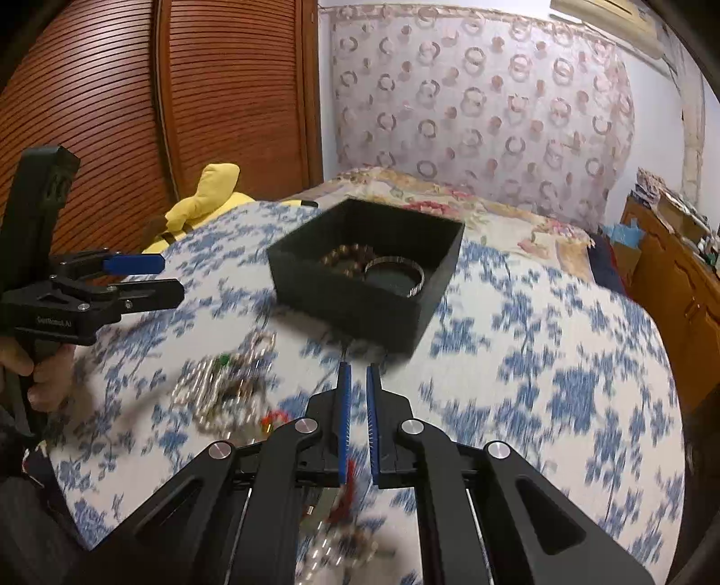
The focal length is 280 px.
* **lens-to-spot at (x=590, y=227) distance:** 1449 mm
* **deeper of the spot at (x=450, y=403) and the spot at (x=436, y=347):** The spot at (x=436, y=347)
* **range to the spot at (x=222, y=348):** 206 mm
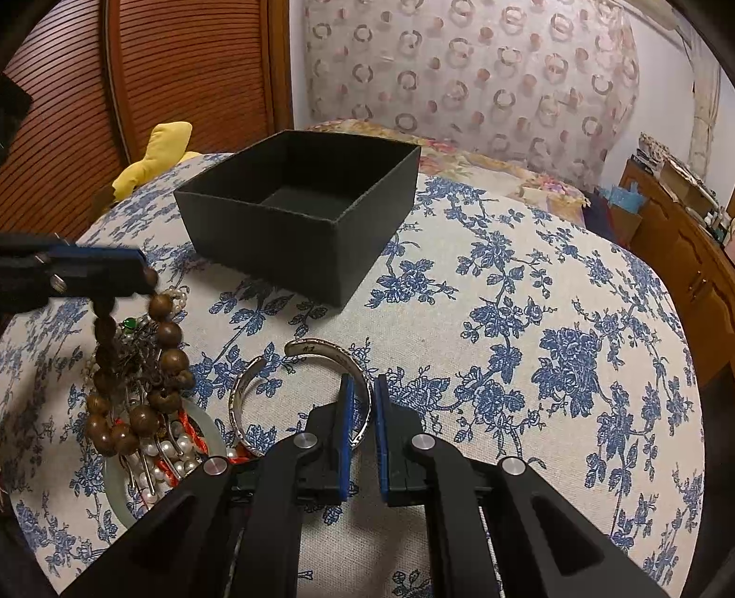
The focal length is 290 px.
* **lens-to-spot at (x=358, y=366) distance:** 133 mm
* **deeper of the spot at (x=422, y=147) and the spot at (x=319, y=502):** The spot at (x=422, y=147)
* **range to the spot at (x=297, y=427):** 116 mm
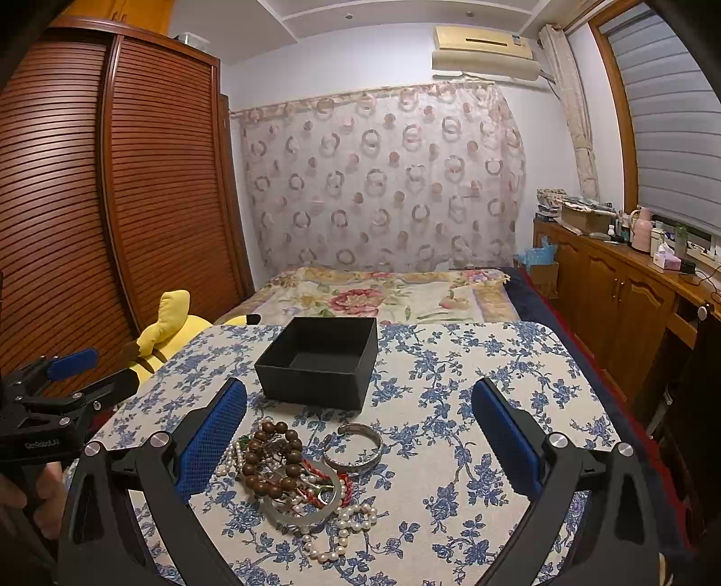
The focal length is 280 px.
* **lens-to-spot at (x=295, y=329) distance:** 419 mm
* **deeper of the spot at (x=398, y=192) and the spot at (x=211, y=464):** The spot at (x=398, y=192)
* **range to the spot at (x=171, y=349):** 647 mm
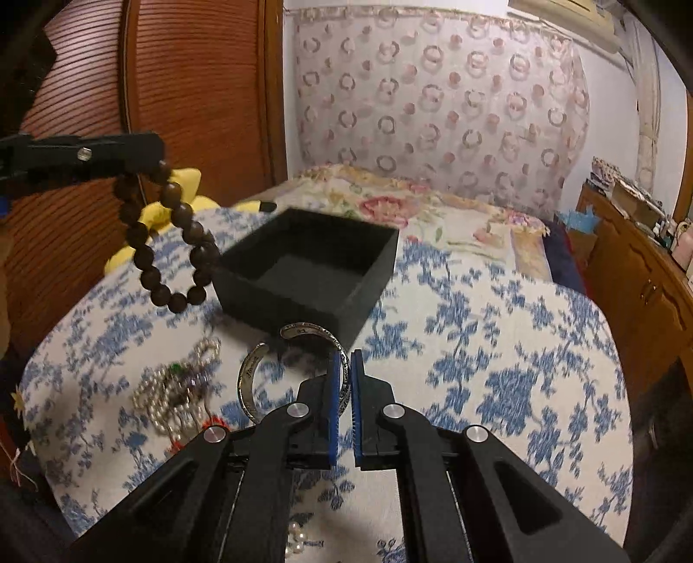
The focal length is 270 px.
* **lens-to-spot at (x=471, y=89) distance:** 1310 mm
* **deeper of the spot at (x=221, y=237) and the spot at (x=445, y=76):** The spot at (x=445, y=76)
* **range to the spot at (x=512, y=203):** 1678 mm
